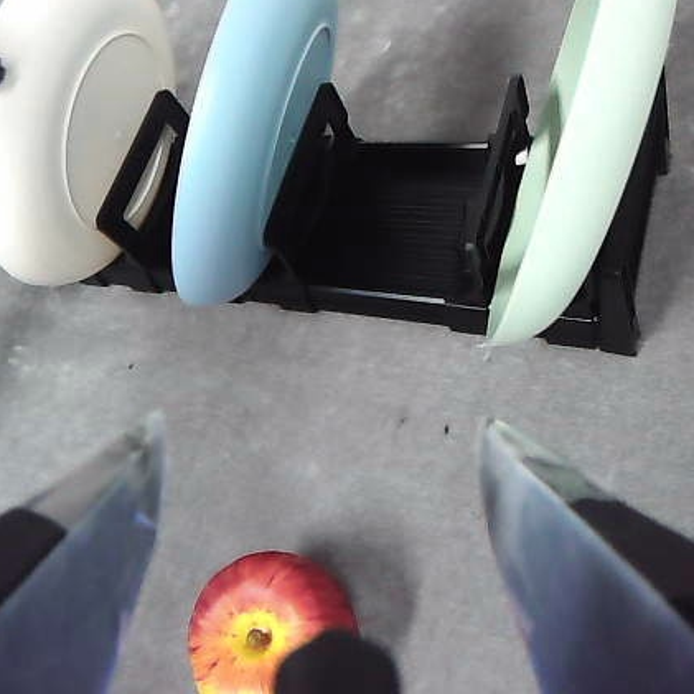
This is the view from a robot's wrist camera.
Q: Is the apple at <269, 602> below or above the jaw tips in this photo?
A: In the photo, the apple at <269, 602> is below the jaw tips.
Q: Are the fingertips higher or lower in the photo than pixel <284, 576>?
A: The fingertips are higher in the photo.
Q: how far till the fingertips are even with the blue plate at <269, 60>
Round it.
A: Close to 0.21 m.
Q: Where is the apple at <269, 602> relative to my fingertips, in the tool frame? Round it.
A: Using the gripper's own axes, the move from the fingertips to the apple at <269, 602> is 0.02 m to the left, 0.16 m down and 0.13 m forward.
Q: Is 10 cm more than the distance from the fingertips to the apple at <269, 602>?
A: no
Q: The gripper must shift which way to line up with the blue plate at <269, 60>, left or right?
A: Left, I think.
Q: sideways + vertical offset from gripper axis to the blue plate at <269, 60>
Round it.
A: It's 0.02 m to the left and 0.05 m up.
